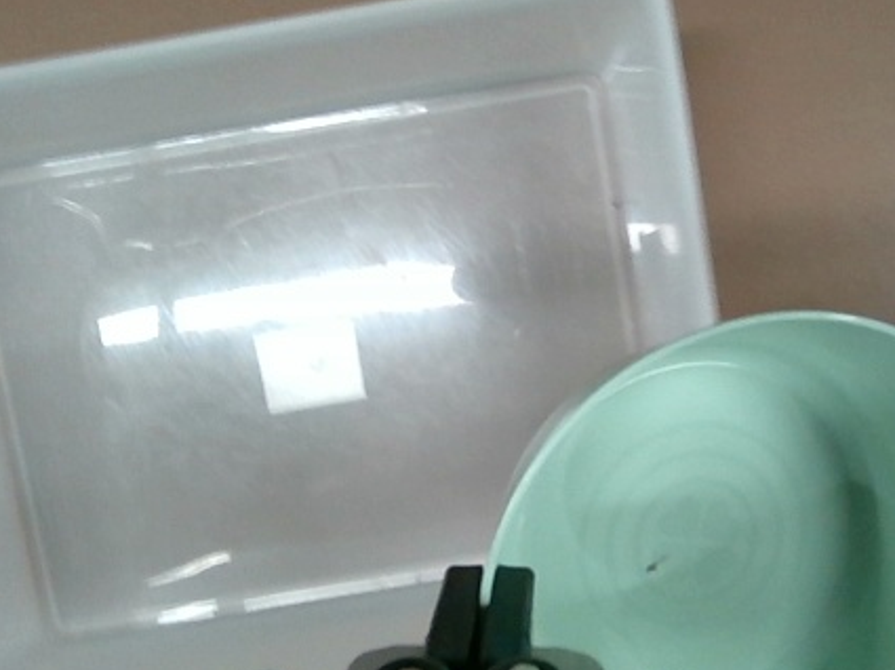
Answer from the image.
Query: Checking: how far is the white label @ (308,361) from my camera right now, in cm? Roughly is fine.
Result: about 37 cm
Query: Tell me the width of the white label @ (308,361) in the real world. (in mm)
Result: about 45 mm
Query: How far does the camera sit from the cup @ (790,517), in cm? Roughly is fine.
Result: about 21 cm
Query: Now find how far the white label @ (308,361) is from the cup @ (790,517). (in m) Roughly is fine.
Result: about 0.24 m
